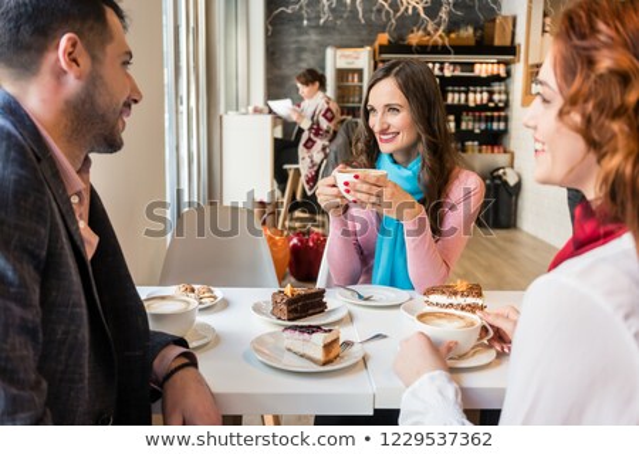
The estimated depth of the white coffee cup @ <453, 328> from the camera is 6 ft.
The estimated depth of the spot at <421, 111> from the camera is 8 ft.
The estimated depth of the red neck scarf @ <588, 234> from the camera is 5 ft.
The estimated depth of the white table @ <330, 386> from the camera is 6 ft.
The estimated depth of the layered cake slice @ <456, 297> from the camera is 7 ft.
